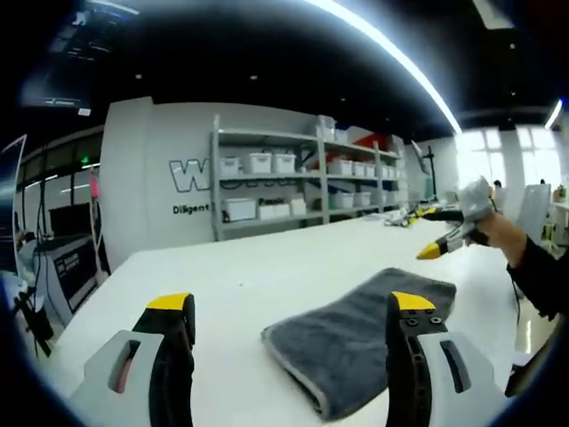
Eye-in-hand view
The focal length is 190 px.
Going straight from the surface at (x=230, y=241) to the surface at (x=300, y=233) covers 40 centimetres.
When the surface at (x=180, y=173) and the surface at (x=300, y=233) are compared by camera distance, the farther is the surface at (x=180, y=173).
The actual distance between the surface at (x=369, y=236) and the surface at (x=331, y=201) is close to 237 centimetres.
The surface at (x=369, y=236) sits 88 centimetres from the camera.
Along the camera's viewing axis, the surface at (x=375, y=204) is 355 centimetres out.
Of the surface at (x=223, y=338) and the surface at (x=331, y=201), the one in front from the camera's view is the surface at (x=223, y=338).
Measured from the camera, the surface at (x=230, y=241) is 100 centimetres away.
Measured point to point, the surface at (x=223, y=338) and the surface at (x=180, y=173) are 244 centimetres apart.
